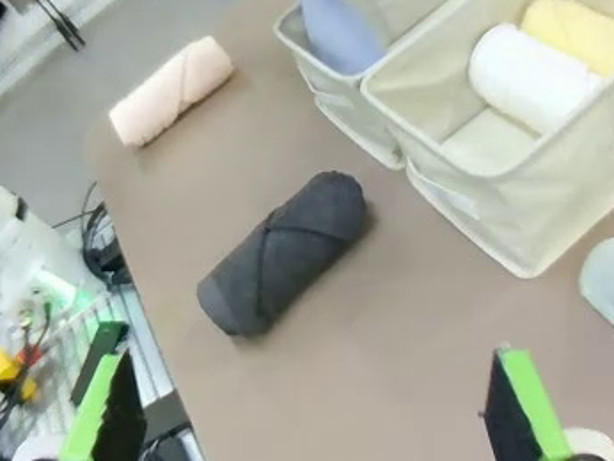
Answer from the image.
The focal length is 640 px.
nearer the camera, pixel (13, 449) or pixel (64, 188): pixel (13, 449)
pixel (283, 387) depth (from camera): 64 centimeters
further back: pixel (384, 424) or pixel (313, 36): pixel (313, 36)
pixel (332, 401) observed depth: 60 centimeters
